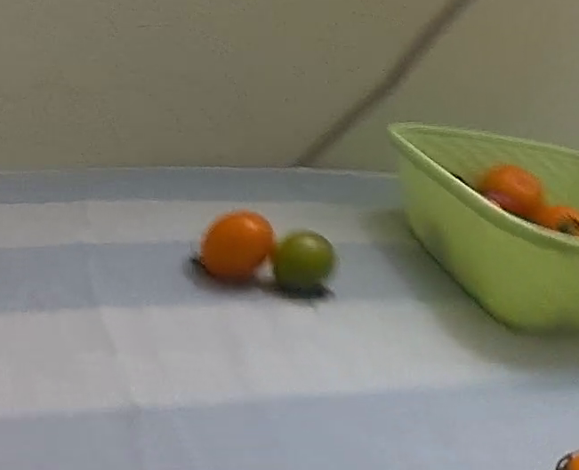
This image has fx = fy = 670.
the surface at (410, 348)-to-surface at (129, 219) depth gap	8.4 centimetres
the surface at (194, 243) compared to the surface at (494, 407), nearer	The surface at (494, 407)
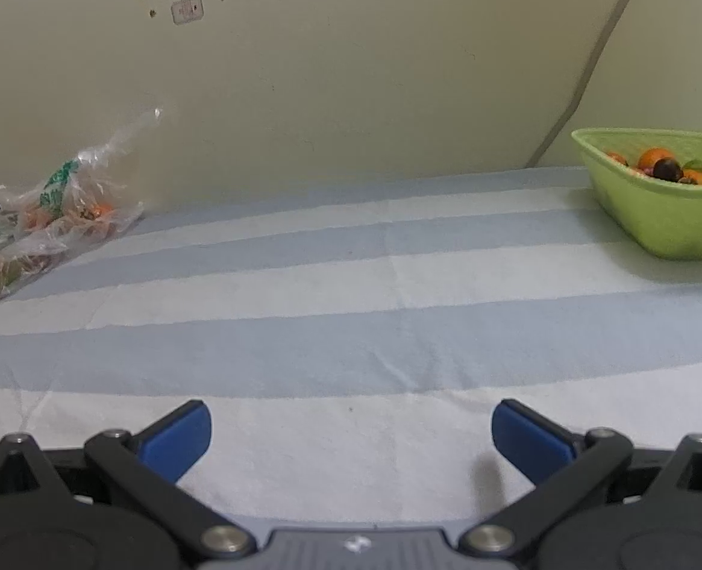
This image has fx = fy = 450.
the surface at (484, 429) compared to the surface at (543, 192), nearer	The surface at (484, 429)
